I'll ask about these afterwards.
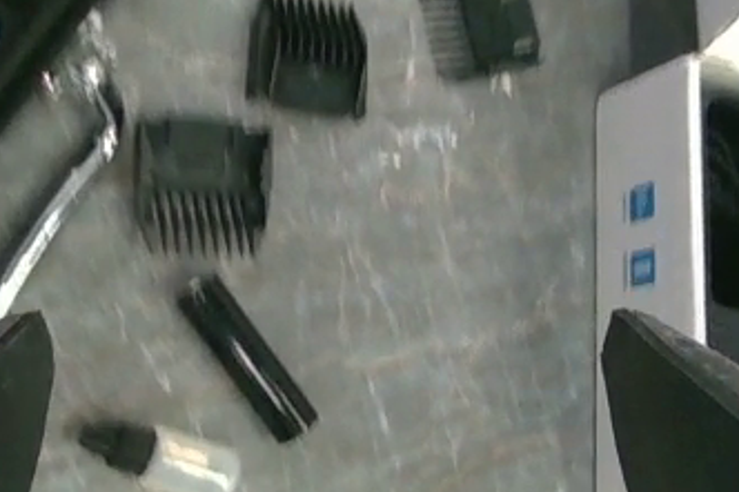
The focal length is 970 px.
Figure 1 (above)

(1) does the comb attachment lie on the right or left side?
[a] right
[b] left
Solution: [b]
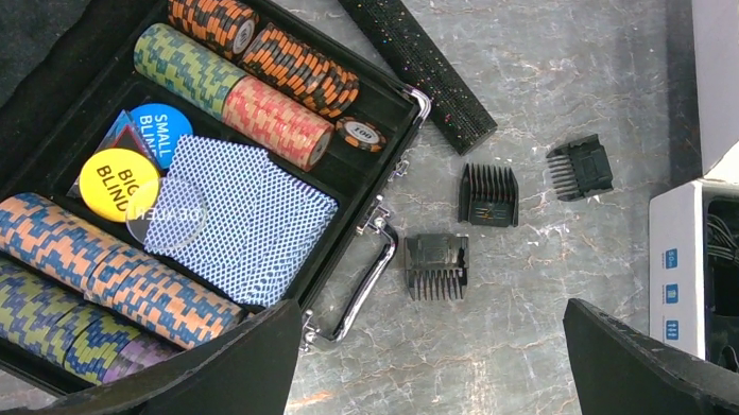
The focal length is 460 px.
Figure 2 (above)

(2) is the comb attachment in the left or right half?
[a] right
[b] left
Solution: [a]
